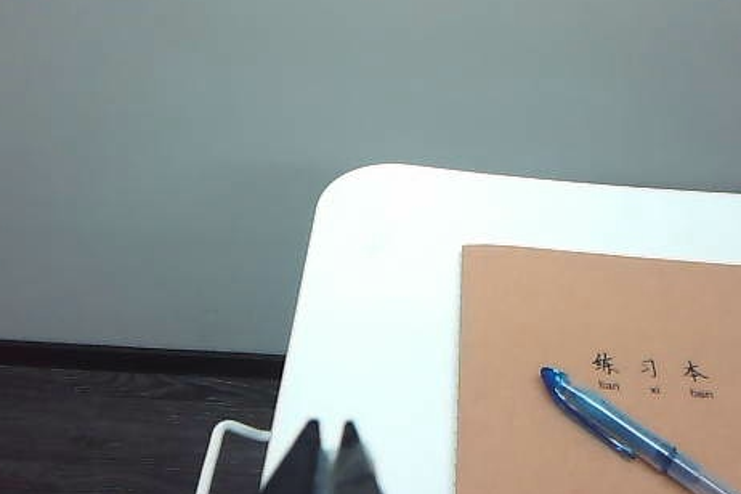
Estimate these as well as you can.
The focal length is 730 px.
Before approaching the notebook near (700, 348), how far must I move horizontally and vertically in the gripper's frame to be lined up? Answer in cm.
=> Right 15.8 cm, down 18.3 cm
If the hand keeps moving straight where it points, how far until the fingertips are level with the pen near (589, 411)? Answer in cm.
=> Around 16.7 cm
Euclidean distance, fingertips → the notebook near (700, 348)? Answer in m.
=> Around 0.321 m
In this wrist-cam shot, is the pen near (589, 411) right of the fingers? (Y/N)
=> Y
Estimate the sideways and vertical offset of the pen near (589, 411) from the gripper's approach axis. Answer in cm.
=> Right 9.3 cm, down 17.8 cm
